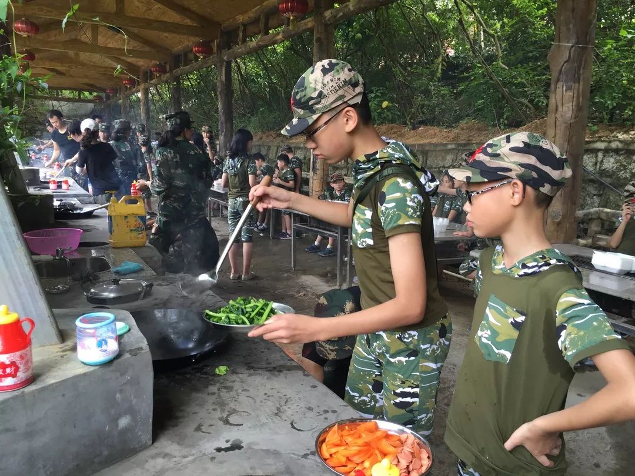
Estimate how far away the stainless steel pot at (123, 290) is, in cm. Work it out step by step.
Endpoints: (85, 296), (153, 285)
Physical size ≈ 38.4 cm
Size in pixels = √((153 − 85)² + (296 − 285)²) = 69 px
Focal length ≈ 450 px
Depth = focal length × physical size ÷ size in pixels = 450 × 38.4 ÷ 69 = 250.4 cm
